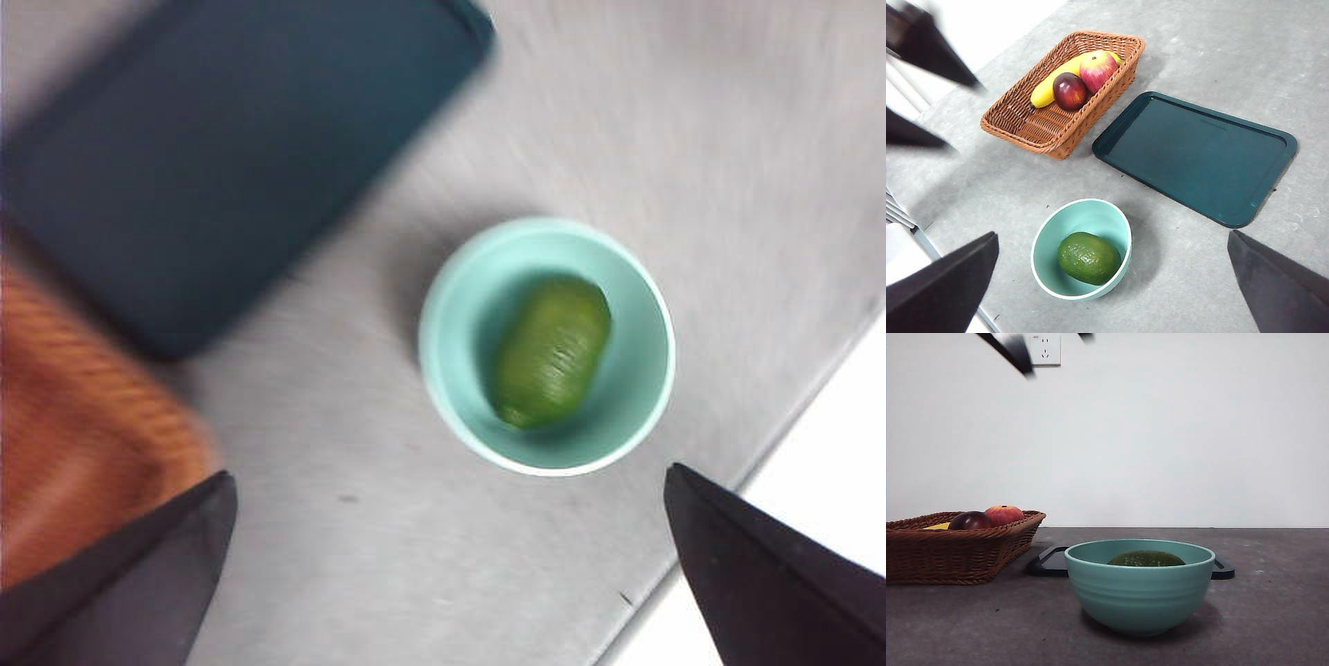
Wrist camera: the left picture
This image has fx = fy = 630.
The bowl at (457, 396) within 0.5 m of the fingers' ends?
yes
